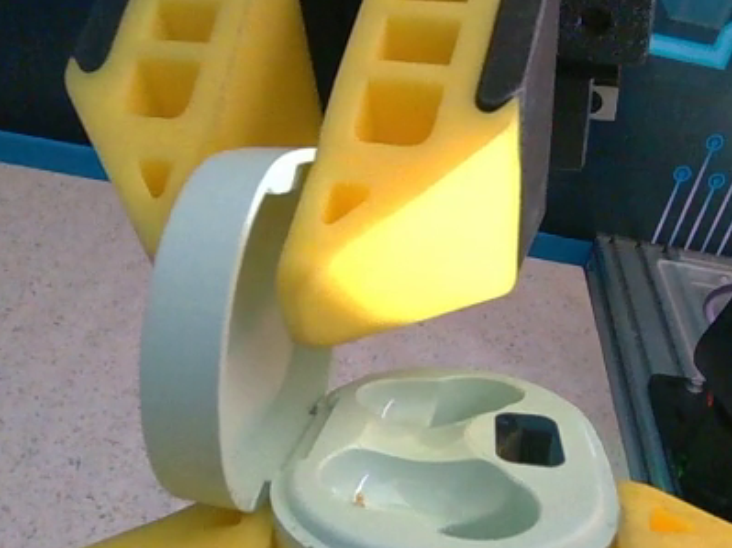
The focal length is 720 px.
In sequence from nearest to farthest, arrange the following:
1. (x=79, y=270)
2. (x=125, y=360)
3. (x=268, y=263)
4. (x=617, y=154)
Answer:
(x=268, y=263) < (x=125, y=360) < (x=79, y=270) < (x=617, y=154)

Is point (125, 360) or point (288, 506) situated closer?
point (288, 506)

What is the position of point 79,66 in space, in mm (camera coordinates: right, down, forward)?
(-41, -30, 106)

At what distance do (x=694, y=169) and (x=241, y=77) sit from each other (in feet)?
2.201

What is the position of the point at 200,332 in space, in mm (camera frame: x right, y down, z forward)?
(-14, 5, 65)

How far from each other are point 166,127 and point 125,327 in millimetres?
473

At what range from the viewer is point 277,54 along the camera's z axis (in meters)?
0.108

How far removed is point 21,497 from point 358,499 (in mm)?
409

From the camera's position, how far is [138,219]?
9.4 cm

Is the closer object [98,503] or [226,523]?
[226,523]

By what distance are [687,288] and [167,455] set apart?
68.9cm

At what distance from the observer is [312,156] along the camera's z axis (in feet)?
0.273

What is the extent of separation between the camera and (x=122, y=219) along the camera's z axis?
2.132 feet

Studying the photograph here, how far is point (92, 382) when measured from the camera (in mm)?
497

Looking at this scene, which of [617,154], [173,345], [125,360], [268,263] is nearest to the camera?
[173,345]

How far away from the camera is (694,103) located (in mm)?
637

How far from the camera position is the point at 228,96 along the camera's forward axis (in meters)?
0.098

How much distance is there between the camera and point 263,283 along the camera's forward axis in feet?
0.276

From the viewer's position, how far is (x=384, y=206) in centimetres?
7.8

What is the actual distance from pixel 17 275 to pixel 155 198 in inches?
21.11

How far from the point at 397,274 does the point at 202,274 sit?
2.5 cm

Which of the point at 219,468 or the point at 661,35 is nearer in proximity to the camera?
the point at 219,468

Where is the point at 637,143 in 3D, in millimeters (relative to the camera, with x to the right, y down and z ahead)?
(263, -126, 668)
